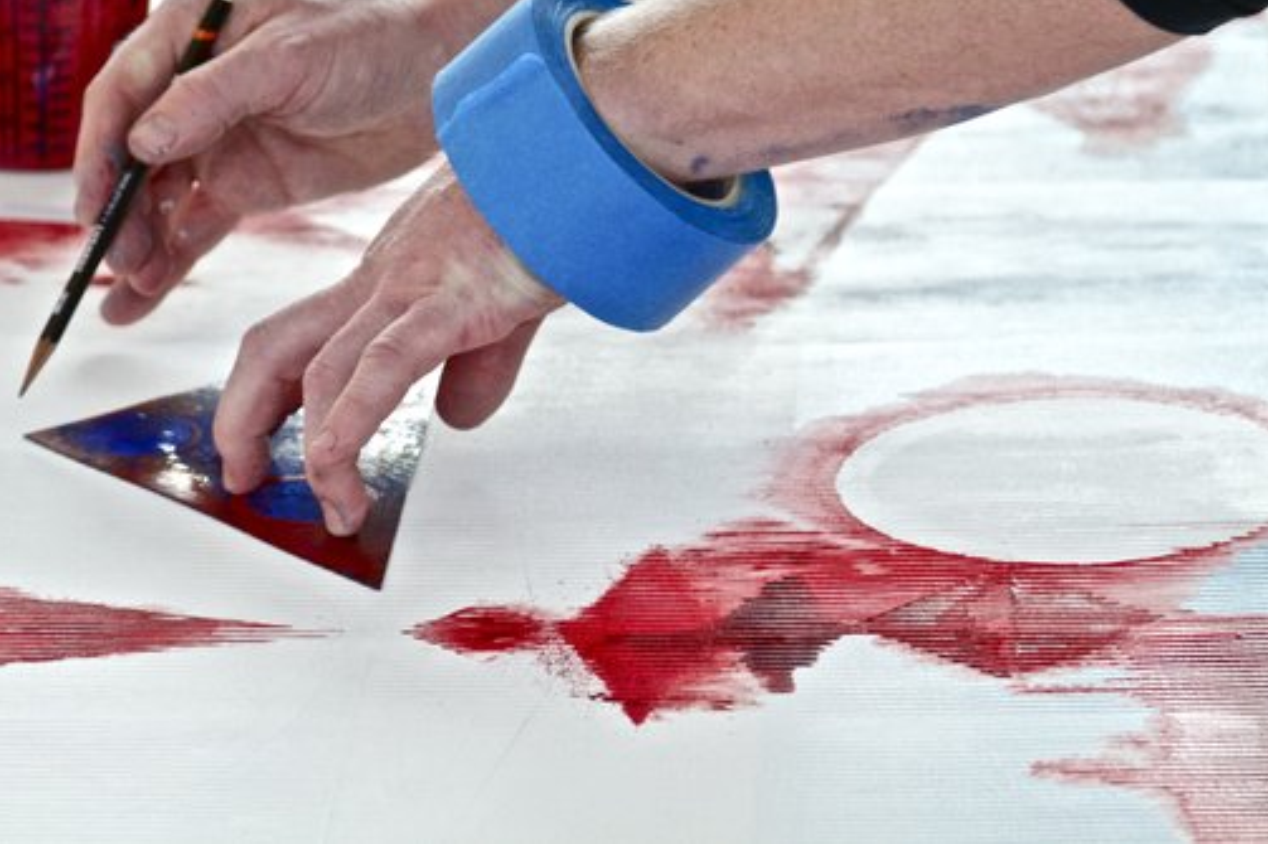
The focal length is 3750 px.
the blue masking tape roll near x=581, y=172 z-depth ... 108.6 cm
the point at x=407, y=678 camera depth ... 104.9 cm
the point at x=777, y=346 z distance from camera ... 122.6 cm
